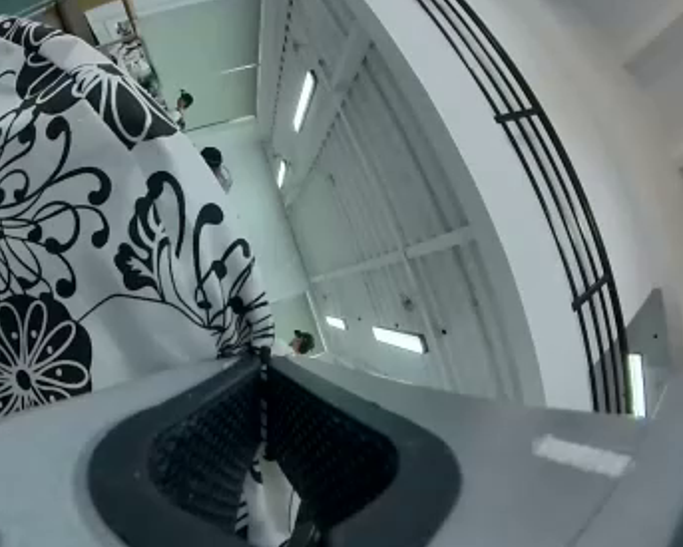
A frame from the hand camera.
**Could you check which is nearer to the camera, the surface at x=365, y=251 or the surface at x=337, y=50?**
The nearer one is the surface at x=337, y=50.

**Could you check which is nearer to the camera, the surface at x=333, y=18 or the surface at x=247, y=10?**
The nearer one is the surface at x=333, y=18.

**Could you check which is nearer to the camera, the surface at x=92, y=12 or the surface at x=152, y=30?**
The nearer one is the surface at x=92, y=12.

**What distance is the surface at x=451, y=333 from the camera at in feet?**
Estimated at 10.0 feet.

